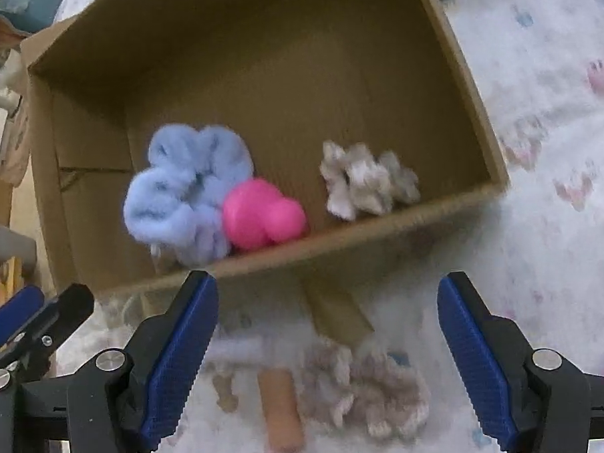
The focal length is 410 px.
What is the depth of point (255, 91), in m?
0.287
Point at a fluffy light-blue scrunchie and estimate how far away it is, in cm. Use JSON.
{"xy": [184, 183], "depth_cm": 25.0}
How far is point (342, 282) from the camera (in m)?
0.235
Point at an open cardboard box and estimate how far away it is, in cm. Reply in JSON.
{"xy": [441, 26], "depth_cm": 14.3}
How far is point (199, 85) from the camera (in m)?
0.307
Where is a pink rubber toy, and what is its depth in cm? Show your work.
Position in the image: (264, 213)
Opposite edges: (223, 224), (297, 201)
Apparent size = √((297 − 223)² + (224 − 201)²) = 77 px
True size ≈ 4.7 cm
Depth = focal length × true size ÷ apparent size = 410 × 4.7 ÷ 77 = 25.0 cm
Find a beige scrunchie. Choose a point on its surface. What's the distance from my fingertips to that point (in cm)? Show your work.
Where the fingertips would meet: at (333, 288), depth ≈ 12.9 cm
Beige scrunchie: at (367, 180), depth ≈ 21.4 cm
Ahead = object depth − fingertip depth = 21.4 − 12.9 = 8.5 cm
Right of the fingertips ≈ 1.8 cm
Down from the fingertips ≈ -3.4 cm
Total distance = √(ahead² + right² + down²) = √(8.5² + 1.8² + (-3.4)²) = 9.3 cm
